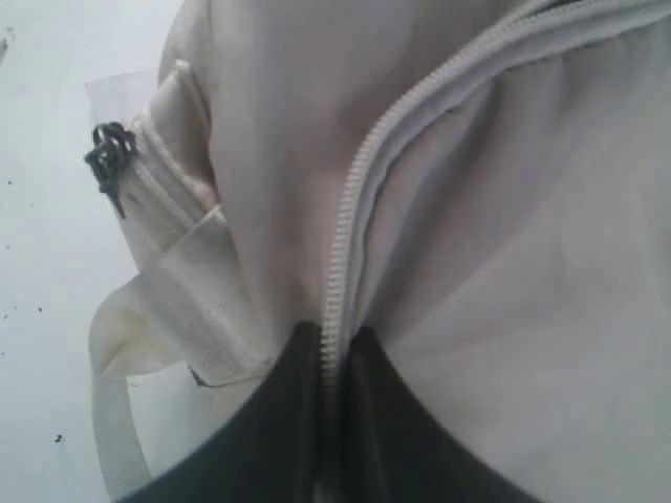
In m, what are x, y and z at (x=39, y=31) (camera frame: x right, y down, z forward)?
(-0.163, -0.109, 0.289)

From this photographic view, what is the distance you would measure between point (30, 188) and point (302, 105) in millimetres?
206

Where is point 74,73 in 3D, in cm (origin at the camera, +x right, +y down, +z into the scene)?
(-14.1, -8.5, 28.4)

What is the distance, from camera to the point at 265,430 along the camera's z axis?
0.246ft

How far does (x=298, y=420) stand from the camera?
7.8cm

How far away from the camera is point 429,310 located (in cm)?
14.3

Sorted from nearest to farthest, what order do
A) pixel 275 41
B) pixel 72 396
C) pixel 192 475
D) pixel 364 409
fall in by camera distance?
pixel 192 475 < pixel 364 409 < pixel 275 41 < pixel 72 396

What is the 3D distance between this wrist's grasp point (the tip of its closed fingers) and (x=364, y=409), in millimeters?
38

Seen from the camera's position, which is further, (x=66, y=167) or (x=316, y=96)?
(x=66, y=167)

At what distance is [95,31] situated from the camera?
11.50 inches

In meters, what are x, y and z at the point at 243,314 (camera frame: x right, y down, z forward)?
(-0.024, 0.023, 0.137)

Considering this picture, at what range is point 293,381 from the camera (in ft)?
0.292

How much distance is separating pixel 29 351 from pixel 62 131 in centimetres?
11.3

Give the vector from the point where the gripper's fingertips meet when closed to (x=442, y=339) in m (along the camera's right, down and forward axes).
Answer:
(0.031, -0.001, 0.026)

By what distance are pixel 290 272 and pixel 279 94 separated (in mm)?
43

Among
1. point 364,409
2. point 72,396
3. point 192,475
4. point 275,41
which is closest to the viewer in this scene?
point 192,475

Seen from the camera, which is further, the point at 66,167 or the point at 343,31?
the point at 66,167

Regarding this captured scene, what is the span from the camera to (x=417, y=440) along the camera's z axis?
74 mm

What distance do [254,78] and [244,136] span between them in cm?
1.4

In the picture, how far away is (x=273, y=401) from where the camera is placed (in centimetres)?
8.3

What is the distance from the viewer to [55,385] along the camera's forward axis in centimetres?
24.3

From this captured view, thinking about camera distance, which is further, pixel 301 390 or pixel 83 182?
pixel 83 182

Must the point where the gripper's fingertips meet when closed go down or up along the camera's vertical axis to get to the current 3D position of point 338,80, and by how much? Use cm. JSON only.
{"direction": "up", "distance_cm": 6.7}

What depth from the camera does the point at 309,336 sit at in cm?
10.8

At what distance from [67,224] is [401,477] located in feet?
0.808

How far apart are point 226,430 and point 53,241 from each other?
0.223 metres

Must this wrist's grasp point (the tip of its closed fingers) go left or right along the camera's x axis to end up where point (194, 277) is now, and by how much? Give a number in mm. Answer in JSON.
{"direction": "left", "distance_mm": 36}
